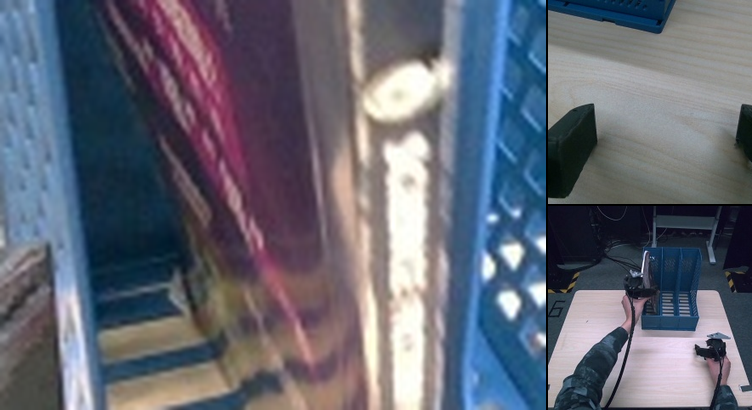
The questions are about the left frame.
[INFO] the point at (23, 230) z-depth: 26.0 cm
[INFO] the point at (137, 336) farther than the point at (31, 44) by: 15.9 cm
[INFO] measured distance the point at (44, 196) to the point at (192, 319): 14.5 cm
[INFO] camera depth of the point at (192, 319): 34.1 cm
